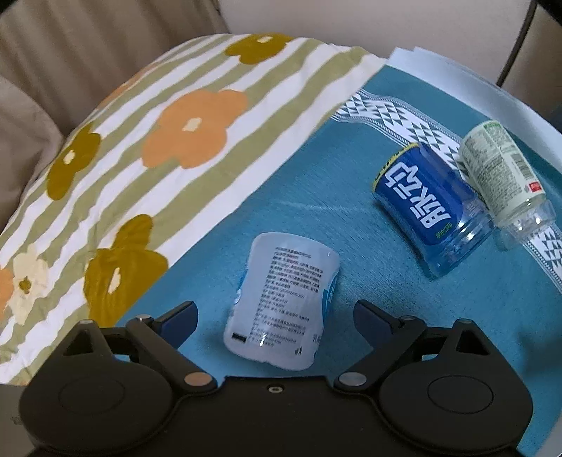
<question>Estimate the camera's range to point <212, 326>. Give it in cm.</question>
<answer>Approx. 20.2 centimetres.</answer>
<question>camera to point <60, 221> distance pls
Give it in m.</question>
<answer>Approx. 0.567 metres.</answer>
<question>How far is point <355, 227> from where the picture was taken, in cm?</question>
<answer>Approx. 21.2 centimetres.</answer>
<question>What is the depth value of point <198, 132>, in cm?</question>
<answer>Approx. 56.4 centimetres.</answer>
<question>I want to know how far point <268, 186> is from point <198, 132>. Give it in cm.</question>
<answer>Approx. 41.0 centimetres.</answer>
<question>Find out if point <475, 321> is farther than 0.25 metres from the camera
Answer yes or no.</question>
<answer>No.</answer>
